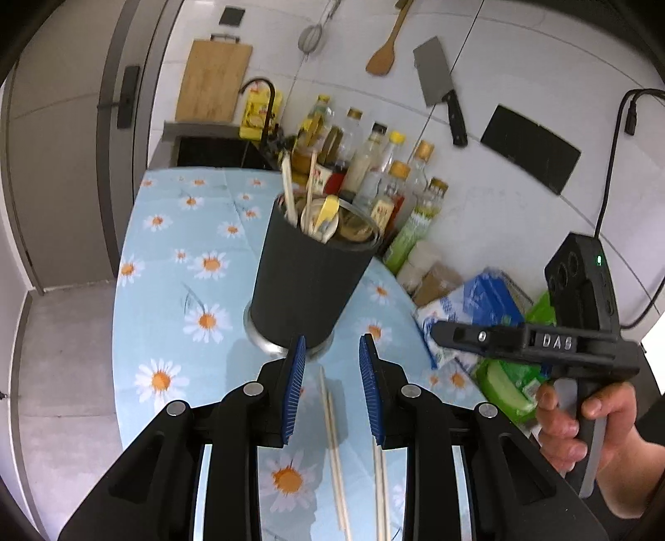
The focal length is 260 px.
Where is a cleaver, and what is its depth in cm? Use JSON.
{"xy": [432, 68], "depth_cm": 37.9}
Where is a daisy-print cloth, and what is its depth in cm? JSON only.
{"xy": [197, 224], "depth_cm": 40.9}
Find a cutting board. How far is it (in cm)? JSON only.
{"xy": [202, 75], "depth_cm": 66.9}
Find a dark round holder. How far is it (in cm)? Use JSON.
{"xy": [306, 284], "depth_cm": 22.1}
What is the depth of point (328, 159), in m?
0.577
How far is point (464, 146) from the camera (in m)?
0.387
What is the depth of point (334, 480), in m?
0.195
